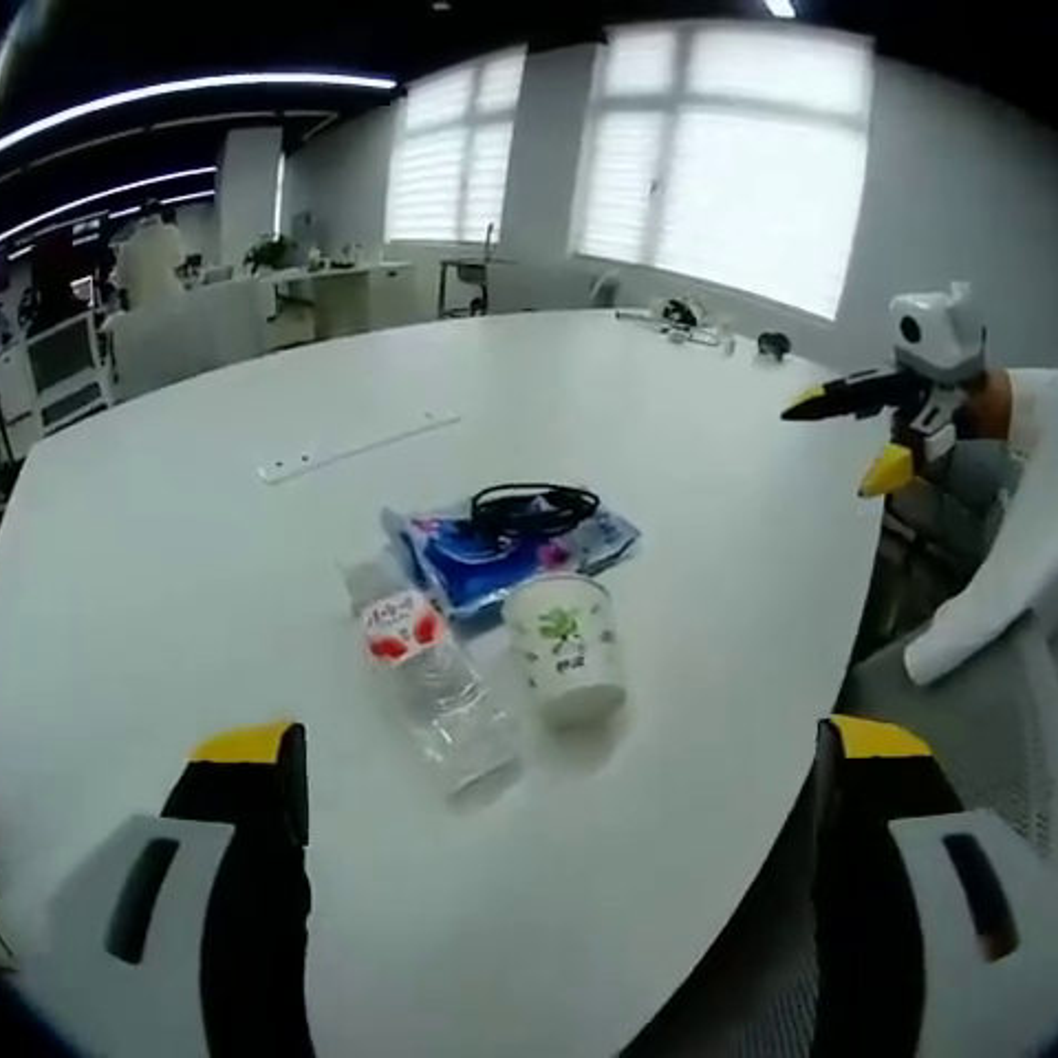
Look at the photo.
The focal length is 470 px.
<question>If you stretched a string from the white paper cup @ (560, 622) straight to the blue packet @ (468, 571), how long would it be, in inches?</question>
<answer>around 4.1 inches</answer>
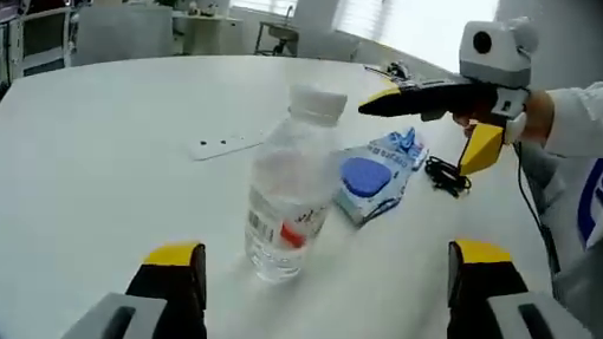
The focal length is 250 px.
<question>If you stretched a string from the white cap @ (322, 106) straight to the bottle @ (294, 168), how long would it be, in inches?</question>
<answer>around 1.5 inches</answer>
